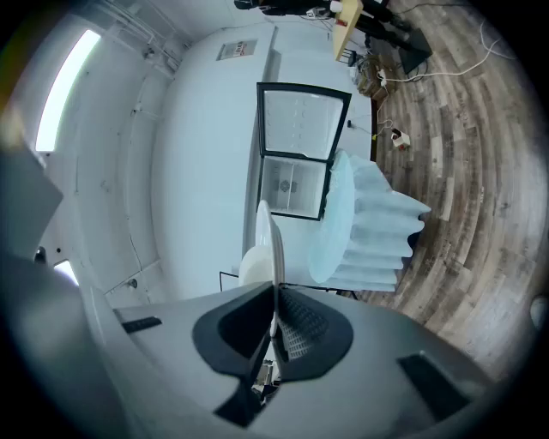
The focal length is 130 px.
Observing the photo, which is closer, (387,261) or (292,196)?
(387,261)

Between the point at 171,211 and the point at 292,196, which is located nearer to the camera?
the point at 292,196

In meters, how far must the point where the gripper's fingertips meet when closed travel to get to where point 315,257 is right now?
0.896

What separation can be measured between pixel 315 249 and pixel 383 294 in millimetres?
814

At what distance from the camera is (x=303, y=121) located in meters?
0.565

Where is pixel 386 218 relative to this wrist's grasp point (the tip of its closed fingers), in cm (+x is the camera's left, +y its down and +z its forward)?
(-48.8, -4.9, 35.0)

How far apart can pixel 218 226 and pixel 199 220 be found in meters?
0.276

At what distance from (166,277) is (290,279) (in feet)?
7.082

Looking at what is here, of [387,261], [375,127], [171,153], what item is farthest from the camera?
[171,153]

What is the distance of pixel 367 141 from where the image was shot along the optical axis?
1.182 m

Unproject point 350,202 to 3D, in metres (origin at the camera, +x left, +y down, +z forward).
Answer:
(-0.319, -0.061, 0.500)

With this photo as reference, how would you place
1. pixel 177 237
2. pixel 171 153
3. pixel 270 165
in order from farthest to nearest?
pixel 177 237
pixel 171 153
pixel 270 165

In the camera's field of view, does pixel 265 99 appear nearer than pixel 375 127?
Yes

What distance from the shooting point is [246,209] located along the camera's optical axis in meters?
1.438

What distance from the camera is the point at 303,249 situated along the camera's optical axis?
149.6 cm

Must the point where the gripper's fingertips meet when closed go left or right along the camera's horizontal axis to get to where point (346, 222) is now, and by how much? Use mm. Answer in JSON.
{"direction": "right", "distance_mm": 318}

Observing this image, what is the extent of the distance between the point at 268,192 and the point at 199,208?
96.6 cm

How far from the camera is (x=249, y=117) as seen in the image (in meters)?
1.169

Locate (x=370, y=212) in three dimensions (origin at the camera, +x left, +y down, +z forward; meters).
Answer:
(-0.392, -0.021, 0.463)

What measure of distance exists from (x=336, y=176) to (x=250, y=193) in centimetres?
98.6

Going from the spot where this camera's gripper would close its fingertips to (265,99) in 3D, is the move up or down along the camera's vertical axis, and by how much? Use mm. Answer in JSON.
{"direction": "up", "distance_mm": 621}

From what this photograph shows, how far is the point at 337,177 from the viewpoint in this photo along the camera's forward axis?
671 millimetres

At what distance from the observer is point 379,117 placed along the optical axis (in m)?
1.050

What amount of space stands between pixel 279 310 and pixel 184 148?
190.1 centimetres

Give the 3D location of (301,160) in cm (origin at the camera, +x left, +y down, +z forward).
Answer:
(-17.5, -37.1, 80.1)

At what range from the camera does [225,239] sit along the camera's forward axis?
58.46 inches

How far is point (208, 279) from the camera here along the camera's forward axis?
1.653 m
